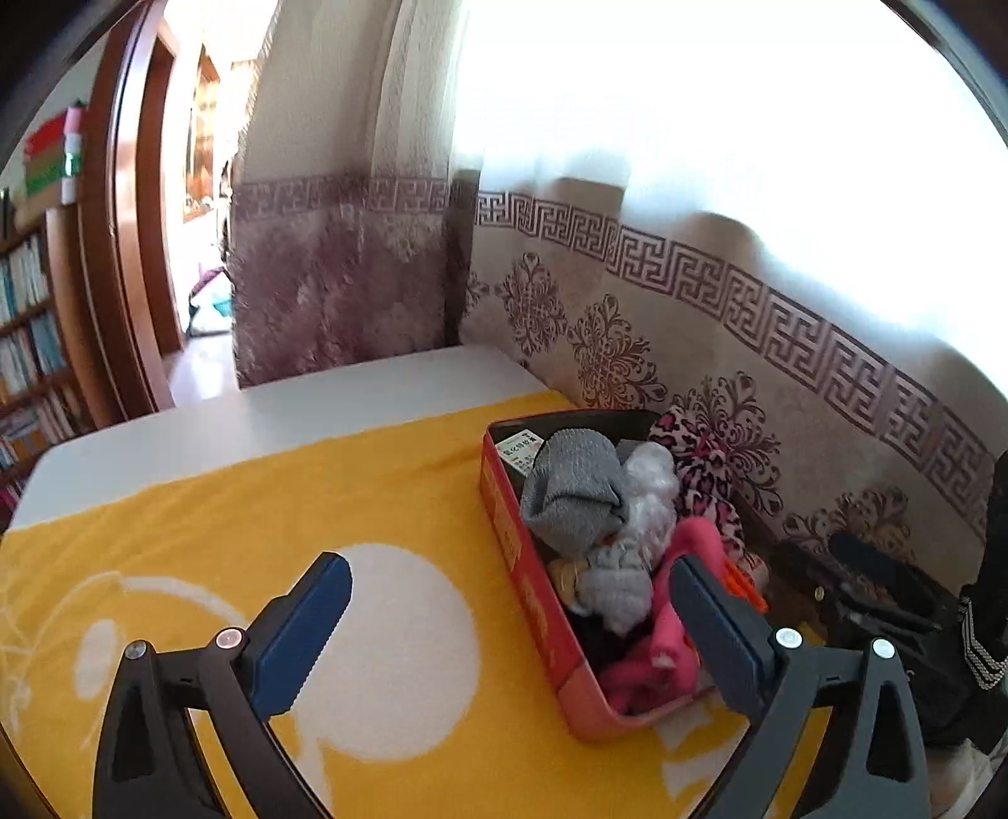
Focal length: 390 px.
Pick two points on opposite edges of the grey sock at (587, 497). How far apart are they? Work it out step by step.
Real span ≈ 5.6 cm
Endpoints: (530, 471), (625, 515)
Span in pixels = √((625 − 530)² + (515 − 471)²) = 105 px
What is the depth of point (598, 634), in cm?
17.6
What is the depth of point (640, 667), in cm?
16.3
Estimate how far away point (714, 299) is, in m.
0.260
